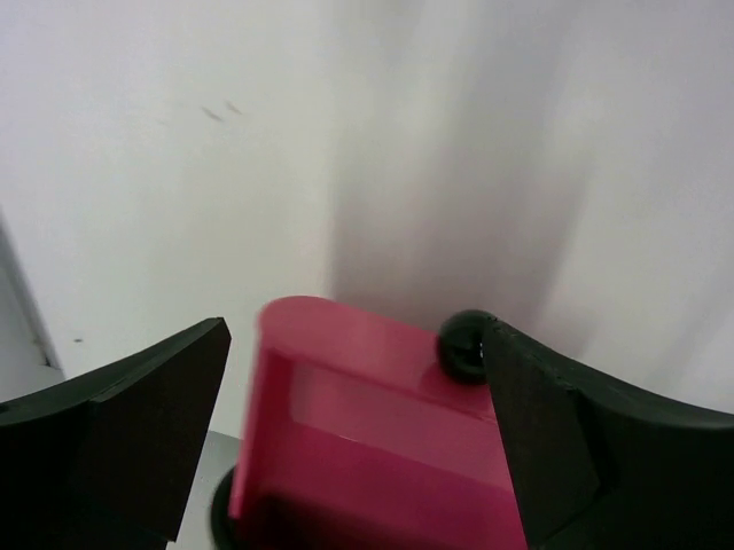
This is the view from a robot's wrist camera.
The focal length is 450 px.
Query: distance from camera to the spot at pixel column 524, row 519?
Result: 4.4 inches
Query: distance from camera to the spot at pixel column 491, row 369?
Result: 5.6 inches
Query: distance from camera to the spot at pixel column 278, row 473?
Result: 10.0 inches
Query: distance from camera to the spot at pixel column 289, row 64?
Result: 10.3 inches
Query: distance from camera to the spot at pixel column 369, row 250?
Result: 12.5 inches
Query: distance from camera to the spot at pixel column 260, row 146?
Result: 11.6 inches
